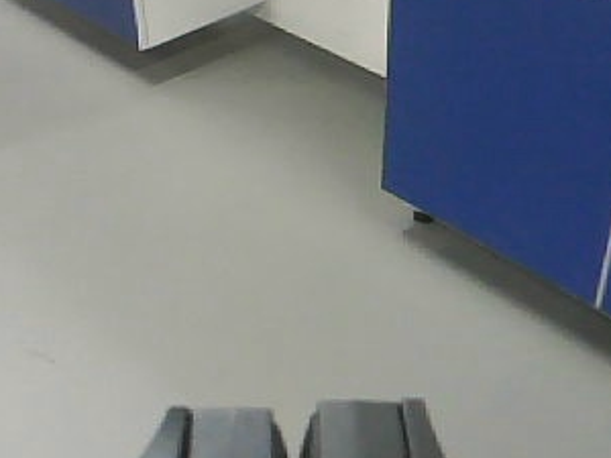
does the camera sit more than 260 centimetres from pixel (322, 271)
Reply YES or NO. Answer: NO
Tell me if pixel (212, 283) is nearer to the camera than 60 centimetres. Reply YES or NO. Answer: NO
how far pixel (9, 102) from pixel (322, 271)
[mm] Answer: roughly 803 millimetres
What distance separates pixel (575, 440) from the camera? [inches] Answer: roughly 49.3 inches
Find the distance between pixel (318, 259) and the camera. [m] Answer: roughly 1.549 metres
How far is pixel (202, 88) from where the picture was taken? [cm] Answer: roughly 198.9 centimetres
